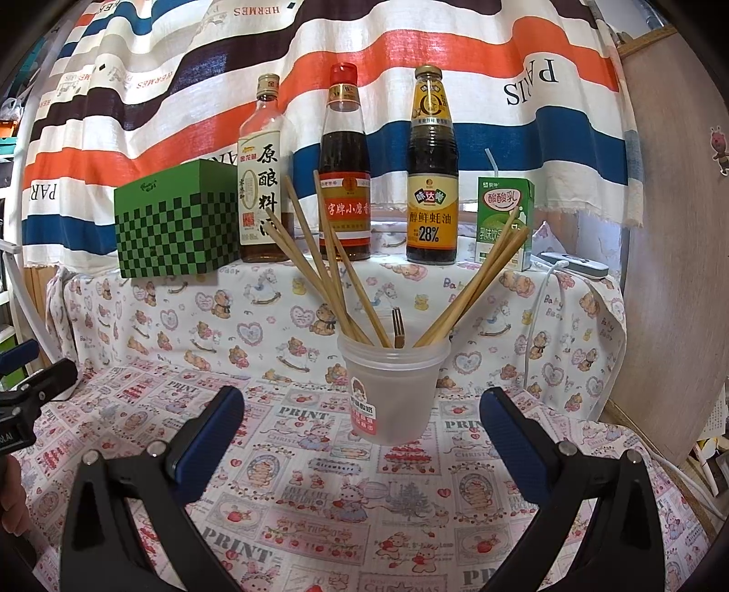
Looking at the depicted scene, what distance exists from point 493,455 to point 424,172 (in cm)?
28.8

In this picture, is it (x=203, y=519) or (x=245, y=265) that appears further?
(x=245, y=265)

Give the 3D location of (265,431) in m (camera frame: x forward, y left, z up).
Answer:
(0.244, 0.096, -0.123)

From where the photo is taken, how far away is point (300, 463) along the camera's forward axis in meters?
0.208

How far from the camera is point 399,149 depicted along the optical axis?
29.2 centimetres

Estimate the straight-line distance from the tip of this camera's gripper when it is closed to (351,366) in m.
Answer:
0.091

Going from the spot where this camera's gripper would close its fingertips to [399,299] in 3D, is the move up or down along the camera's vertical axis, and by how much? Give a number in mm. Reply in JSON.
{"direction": "up", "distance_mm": 45}

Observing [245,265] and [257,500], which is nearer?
[257,500]

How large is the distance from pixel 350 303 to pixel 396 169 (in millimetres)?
169

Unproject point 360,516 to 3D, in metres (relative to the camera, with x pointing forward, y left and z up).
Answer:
(0.158, 0.002, -0.148)

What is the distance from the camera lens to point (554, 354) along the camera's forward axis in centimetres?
28.8

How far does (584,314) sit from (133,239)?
0.592 meters

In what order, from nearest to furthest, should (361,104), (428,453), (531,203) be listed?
(428,453), (531,203), (361,104)

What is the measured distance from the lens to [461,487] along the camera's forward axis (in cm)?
17.7

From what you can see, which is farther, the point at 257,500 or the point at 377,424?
the point at 377,424

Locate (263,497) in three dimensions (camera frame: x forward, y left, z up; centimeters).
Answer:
(16.8, 7.6, -14.6)

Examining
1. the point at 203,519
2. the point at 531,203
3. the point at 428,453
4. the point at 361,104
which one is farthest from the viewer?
the point at 361,104

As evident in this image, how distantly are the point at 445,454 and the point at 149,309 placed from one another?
42.3 centimetres

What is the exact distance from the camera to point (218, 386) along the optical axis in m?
0.311

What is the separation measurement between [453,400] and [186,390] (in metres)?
0.330

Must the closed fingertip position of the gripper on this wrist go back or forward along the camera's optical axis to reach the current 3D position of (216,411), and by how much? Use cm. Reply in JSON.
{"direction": "back", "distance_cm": 4.8}

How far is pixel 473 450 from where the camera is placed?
21.8 cm

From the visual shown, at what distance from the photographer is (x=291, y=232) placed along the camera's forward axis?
0.333 meters

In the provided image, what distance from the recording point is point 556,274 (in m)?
0.273

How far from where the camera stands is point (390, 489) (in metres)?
0.183

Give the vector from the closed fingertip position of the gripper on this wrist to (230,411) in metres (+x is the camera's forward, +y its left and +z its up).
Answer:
(-0.040, 0.050, -0.002)

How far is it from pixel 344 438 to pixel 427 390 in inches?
3.63
